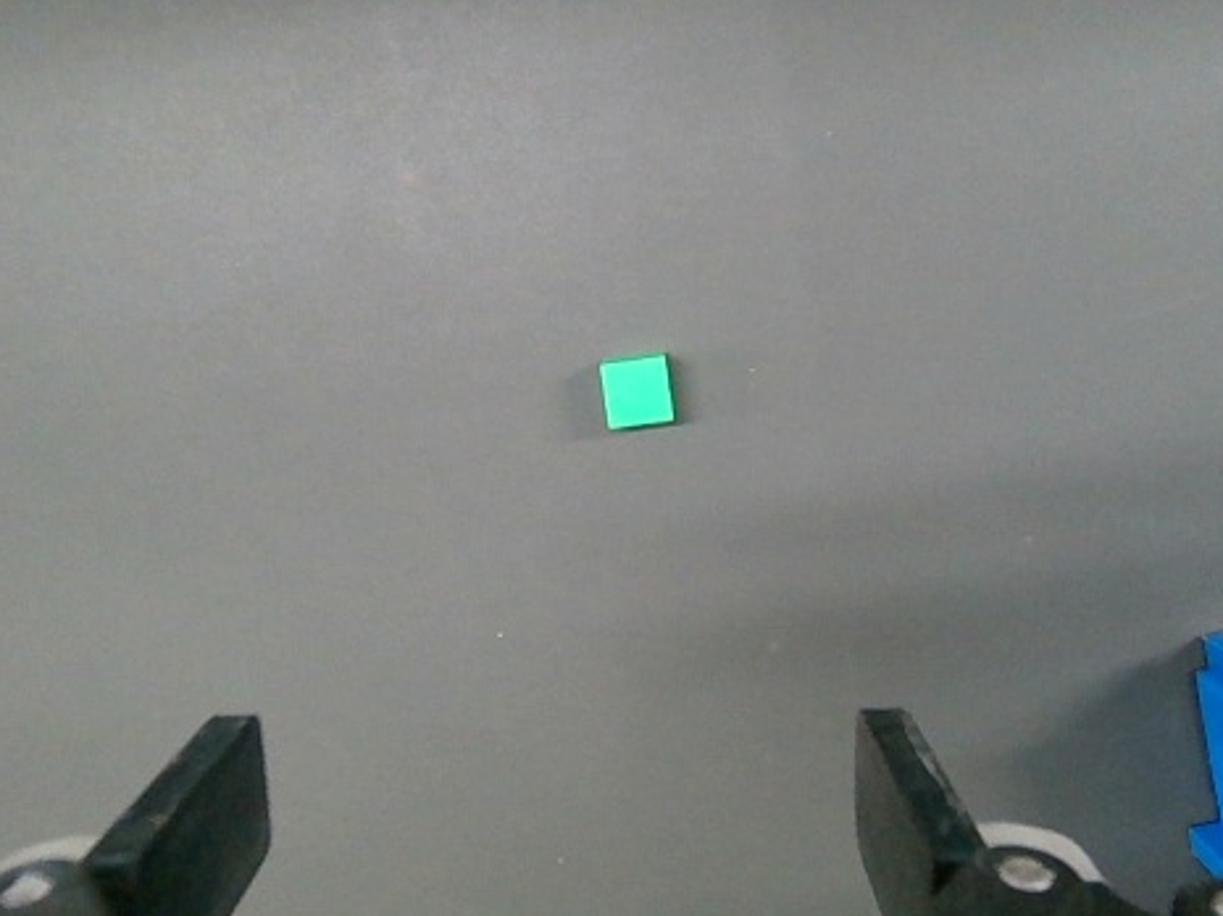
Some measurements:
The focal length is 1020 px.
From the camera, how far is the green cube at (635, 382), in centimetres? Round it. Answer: 56 centimetres
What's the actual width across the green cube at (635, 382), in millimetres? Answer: 36 millimetres
